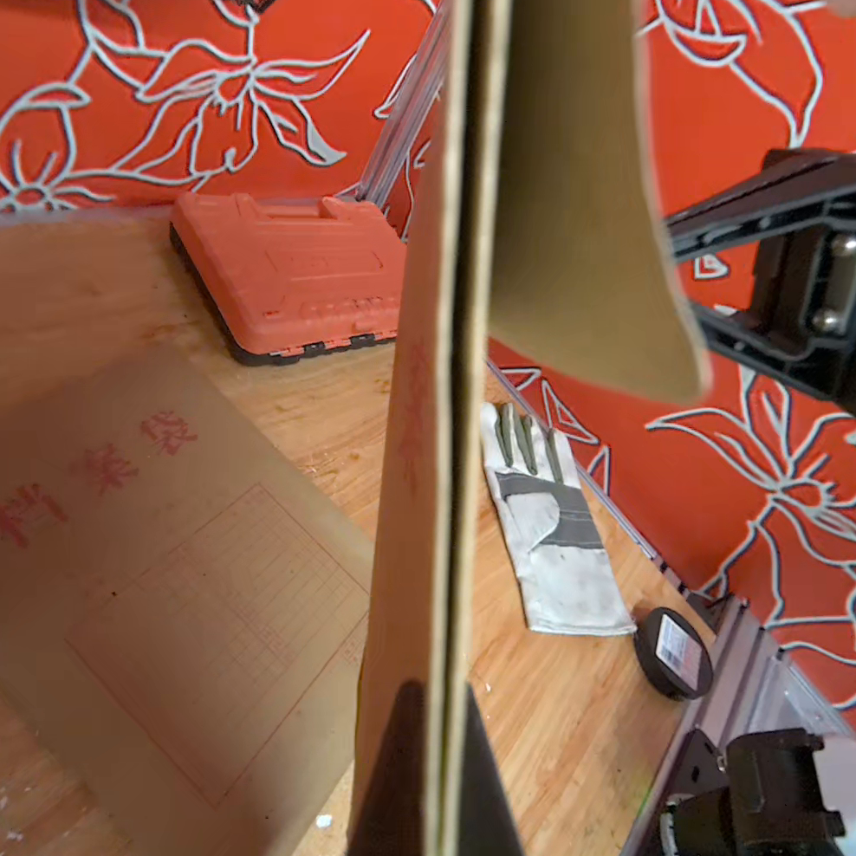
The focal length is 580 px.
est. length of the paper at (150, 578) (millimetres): 333
